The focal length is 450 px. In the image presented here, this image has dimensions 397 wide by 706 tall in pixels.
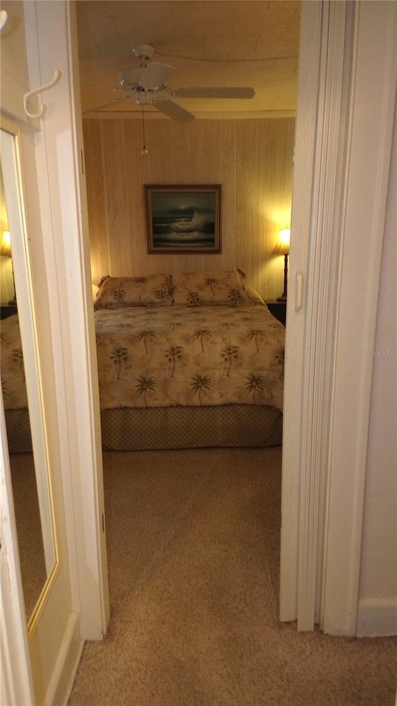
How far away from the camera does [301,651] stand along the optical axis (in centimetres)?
147

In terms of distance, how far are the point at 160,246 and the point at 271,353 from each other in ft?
7.87

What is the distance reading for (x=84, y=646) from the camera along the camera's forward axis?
1.50 meters

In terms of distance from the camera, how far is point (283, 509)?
153 cm

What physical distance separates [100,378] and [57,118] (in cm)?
176

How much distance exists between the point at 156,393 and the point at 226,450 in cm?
58

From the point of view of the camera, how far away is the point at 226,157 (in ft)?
15.0

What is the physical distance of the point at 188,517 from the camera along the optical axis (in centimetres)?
220

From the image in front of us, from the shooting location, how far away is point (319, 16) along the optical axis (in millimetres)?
1203

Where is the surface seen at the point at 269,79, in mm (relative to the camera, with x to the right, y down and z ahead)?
(551, -2120, 3502)

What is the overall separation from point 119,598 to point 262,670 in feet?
1.93

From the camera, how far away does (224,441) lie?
2.86 m

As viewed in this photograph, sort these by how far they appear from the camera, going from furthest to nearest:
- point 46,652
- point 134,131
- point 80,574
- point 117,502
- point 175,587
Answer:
point 134,131 → point 117,502 → point 175,587 → point 80,574 → point 46,652

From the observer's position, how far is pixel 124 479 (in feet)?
8.34

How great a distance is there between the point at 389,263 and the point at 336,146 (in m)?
0.36

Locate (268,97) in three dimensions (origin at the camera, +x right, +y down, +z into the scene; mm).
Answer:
(621, -2250, 3979)

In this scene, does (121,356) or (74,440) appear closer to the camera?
(74,440)

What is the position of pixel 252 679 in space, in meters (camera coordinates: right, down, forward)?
(0.16, 1.00, 1.38)

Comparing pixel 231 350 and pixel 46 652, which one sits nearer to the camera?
pixel 46 652

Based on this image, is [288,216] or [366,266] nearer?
[366,266]

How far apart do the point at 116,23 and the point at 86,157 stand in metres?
2.17

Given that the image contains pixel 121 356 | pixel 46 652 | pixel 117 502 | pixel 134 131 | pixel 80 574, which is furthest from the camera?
pixel 134 131

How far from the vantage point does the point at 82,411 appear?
138 cm
